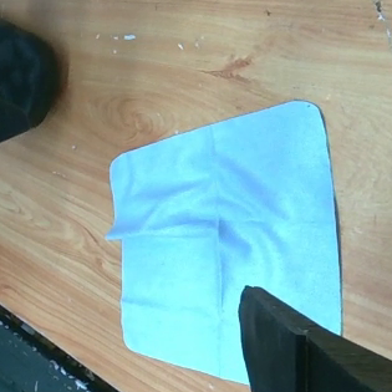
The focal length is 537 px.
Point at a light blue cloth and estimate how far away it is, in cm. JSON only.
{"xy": [229, 238], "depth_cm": 27.2}
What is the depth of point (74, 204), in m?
0.354
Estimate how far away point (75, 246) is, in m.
0.356
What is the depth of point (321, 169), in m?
0.237
